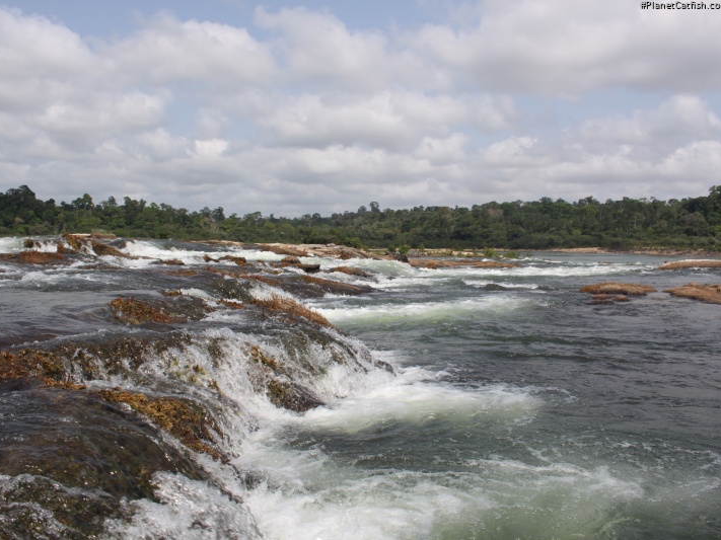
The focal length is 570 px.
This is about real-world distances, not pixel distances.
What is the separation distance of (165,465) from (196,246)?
46.5 metres

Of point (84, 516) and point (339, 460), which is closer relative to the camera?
point (84, 516)

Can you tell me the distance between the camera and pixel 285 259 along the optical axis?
1451 inches

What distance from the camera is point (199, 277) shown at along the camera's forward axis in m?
20.5

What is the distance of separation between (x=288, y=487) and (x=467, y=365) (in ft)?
23.4

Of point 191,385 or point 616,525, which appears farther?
point 191,385

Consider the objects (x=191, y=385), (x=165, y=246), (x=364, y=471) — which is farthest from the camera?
(x=165, y=246)

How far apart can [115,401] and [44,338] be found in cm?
339

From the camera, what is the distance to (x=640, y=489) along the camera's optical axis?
6675 mm

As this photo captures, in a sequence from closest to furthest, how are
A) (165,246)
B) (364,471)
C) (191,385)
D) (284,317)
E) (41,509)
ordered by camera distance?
(41,509)
(364,471)
(191,385)
(284,317)
(165,246)

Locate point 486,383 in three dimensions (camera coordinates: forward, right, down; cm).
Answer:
(1128, 247, 224)

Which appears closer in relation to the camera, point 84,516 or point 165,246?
point 84,516

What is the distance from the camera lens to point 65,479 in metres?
4.73

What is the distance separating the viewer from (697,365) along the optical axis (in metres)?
12.9

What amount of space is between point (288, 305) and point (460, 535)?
11.9 meters

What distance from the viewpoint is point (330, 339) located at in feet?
39.1

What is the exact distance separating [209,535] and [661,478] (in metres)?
5.35

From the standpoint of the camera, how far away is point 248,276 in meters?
23.2

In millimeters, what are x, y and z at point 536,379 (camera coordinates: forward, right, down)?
(11691, 3602, 2237)

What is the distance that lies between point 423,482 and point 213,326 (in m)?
6.38

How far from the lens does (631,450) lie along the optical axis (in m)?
7.82

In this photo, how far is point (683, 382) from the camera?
11.4 metres

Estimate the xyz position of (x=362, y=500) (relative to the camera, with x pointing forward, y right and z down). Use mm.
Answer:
(6289, 23, 2531)
